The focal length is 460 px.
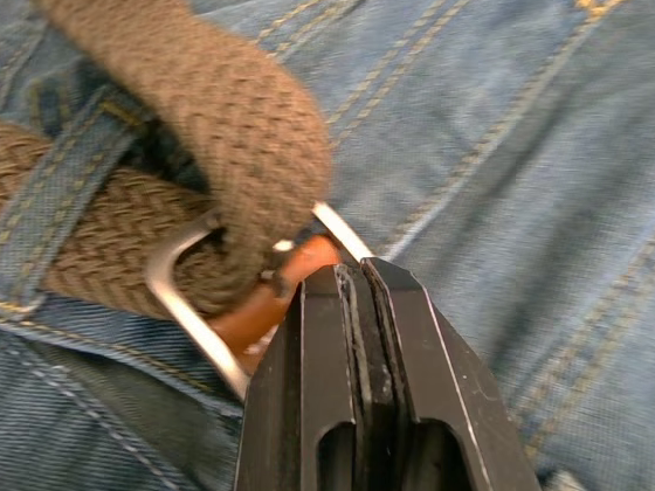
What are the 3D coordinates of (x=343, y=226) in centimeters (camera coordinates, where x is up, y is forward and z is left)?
(0.4, 10.5, -0.4)

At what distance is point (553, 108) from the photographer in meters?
0.133

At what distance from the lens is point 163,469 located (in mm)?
98

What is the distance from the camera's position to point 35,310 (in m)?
0.103

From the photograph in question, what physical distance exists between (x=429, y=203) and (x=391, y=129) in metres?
0.026

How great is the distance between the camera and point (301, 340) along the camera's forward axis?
0.067 metres

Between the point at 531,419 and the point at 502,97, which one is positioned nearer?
the point at 531,419

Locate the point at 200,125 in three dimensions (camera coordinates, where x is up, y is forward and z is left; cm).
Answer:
(2.3, 8.9, 2.5)

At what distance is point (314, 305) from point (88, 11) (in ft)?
0.294

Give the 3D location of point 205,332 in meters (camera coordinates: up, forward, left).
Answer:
(-0.018, 0.093, 0.025)

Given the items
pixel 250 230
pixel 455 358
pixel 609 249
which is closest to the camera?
pixel 455 358

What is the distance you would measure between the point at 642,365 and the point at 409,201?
68 mm

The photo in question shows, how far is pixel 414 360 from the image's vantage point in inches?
2.49

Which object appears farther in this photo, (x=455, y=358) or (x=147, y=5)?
(x=147, y=5)

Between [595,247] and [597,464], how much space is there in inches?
2.09

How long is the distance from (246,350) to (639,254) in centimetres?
10.3

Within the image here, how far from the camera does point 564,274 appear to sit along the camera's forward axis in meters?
0.115

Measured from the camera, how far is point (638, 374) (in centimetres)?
10.6

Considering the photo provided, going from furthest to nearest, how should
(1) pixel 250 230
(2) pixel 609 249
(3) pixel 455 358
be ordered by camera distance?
(2) pixel 609 249
(1) pixel 250 230
(3) pixel 455 358

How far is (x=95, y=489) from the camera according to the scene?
0.097 m

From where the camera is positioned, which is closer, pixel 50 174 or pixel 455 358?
pixel 455 358

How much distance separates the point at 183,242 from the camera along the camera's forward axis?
98 mm

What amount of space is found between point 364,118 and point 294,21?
43 millimetres
